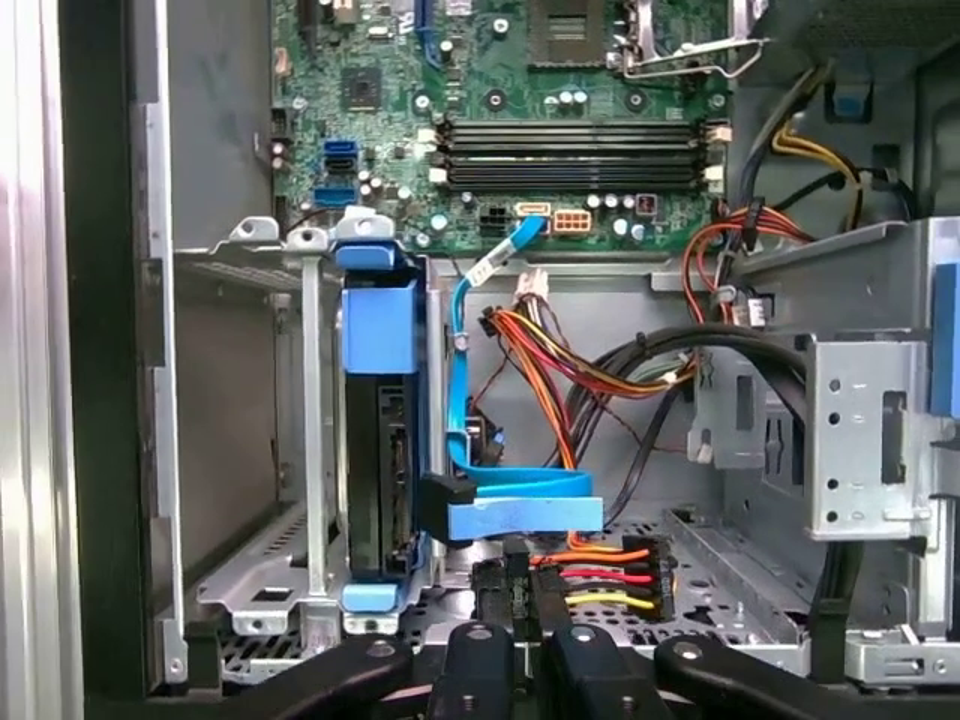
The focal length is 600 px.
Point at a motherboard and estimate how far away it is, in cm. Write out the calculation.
Position in the image: (461, 119)
Edge pixels: (273, 129), (710, 129)
Size in the image = 710 − 273 = 437 px
True size ≈ 23.1 cm
Distance = focal length × true size / size in the image = 600 × 23.1 / 437 = 31.7 cm
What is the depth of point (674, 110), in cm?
32.2
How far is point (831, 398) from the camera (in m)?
0.179
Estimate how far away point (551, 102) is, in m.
0.322
